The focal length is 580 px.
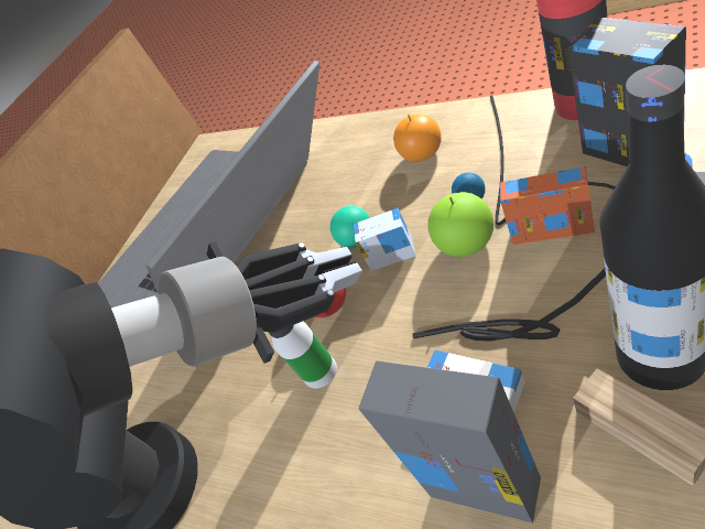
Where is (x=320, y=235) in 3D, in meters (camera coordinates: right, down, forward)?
(-0.047, -0.042, 0.833)

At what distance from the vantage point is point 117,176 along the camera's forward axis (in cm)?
100.8

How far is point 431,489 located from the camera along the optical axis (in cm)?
51.5

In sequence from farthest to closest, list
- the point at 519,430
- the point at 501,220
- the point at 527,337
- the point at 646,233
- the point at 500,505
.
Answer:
the point at 501,220 → the point at 527,337 → the point at 500,505 → the point at 519,430 → the point at 646,233

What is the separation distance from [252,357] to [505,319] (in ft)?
1.036

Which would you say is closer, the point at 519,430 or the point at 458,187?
the point at 519,430

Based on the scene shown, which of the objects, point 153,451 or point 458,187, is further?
point 458,187

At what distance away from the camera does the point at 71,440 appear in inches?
12.57

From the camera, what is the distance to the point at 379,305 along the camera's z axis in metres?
0.706

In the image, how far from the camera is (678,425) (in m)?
0.467

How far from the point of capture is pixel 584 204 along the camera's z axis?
0.621m

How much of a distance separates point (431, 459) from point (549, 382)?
0.178 m

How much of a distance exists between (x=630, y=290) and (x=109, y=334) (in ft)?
1.190

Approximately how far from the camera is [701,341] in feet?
1.532

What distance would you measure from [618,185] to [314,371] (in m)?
0.372

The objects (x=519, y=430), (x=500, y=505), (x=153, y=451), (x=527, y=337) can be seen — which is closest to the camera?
(x=519, y=430)

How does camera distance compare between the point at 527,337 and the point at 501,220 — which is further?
the point at 501,220

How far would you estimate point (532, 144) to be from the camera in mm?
782

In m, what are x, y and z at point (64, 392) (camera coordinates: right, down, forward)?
(-0.162, 0.072, 0.326)

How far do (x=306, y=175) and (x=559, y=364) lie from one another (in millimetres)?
522

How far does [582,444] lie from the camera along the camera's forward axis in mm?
514

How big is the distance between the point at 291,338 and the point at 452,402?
10.02 inches

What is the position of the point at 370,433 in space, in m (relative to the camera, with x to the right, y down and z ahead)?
(0.019, 0.175, 0.601)
